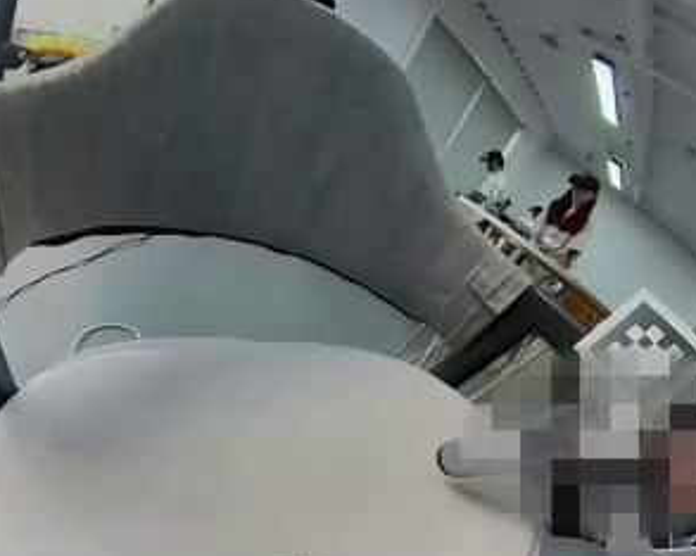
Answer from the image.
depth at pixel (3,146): 5.9 in
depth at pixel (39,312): 30.1 in
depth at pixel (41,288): 33.3 in
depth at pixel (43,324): 29.0 in
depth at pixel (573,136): 213.3 in
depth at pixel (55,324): 29.9 in
